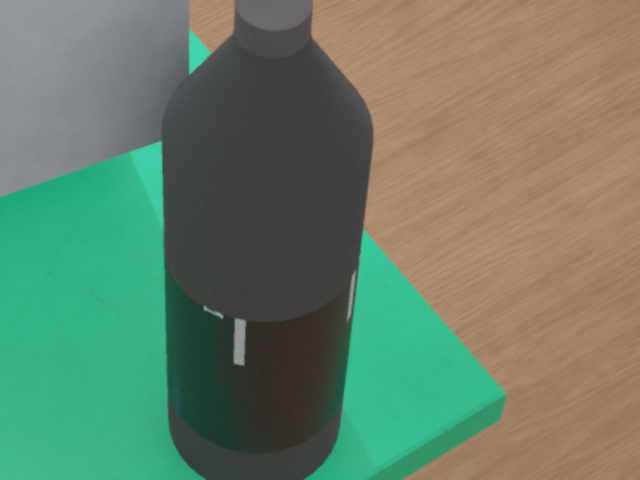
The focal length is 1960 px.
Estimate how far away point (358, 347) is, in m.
1.027
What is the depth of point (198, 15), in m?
2.221
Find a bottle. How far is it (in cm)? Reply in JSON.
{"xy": [262, 247], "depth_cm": 80.3}
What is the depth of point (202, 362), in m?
0.890
